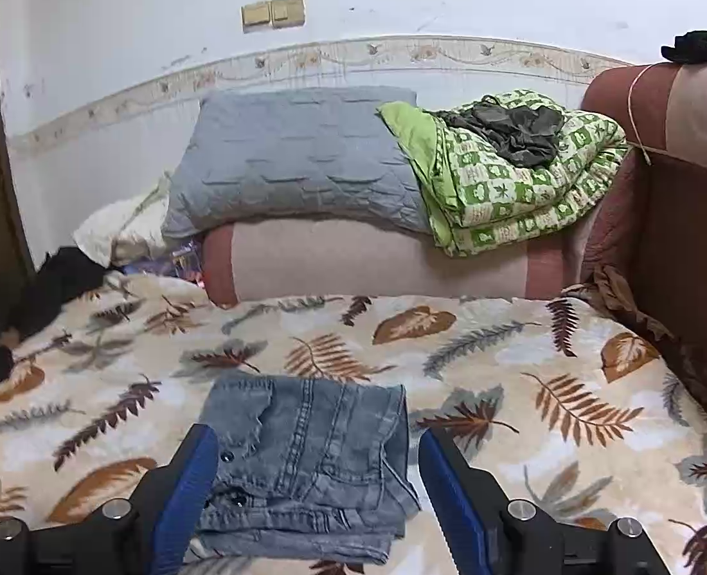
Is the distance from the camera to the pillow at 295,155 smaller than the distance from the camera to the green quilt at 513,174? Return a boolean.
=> False
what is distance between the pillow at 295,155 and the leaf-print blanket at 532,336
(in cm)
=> 57.9cm
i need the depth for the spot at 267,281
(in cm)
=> 84.2cm
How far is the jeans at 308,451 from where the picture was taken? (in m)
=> 0.376m
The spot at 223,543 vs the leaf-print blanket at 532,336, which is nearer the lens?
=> The spot at 223,543
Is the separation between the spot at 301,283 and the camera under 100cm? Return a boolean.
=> True
